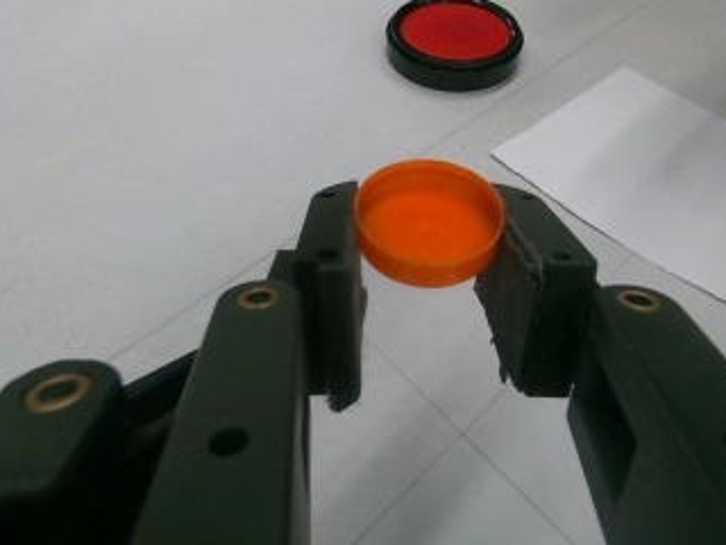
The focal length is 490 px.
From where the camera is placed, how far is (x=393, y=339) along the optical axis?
163 millimetres

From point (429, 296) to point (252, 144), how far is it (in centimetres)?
10.6

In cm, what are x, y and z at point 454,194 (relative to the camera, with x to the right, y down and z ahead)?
(1.6, -1.4, 8.7)

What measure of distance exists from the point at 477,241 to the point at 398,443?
0.083 metres

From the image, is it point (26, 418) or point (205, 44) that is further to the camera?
point (205, 44)

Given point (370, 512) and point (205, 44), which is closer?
point (370, 512)

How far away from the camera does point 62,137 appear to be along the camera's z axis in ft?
0.728

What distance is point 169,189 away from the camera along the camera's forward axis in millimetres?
203

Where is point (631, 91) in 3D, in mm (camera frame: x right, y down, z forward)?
(133, -89, 236)

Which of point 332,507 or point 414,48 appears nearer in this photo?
point 332,507

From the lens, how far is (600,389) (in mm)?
71

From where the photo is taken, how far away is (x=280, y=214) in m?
0.195

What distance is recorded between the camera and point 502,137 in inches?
8.60

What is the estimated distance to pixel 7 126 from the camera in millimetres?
226

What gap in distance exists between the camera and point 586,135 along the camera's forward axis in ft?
0.717

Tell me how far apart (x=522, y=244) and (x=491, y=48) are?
19.4cm

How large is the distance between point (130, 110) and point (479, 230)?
20.6cm

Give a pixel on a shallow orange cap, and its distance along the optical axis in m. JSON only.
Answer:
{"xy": [429, 223], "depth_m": 0.084}
